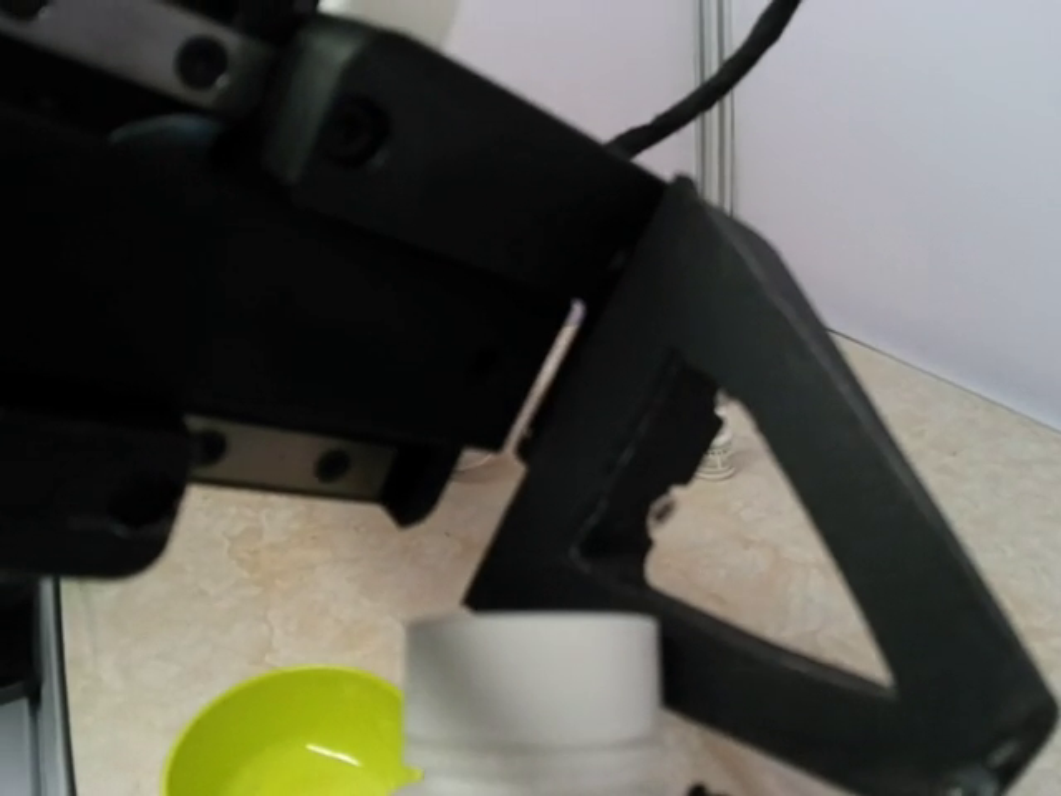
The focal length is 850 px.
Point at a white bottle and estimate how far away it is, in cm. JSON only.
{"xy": [524, 703], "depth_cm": 7.6}
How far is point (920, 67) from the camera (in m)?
0.662
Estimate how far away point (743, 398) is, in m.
0.099
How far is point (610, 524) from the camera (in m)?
0.116
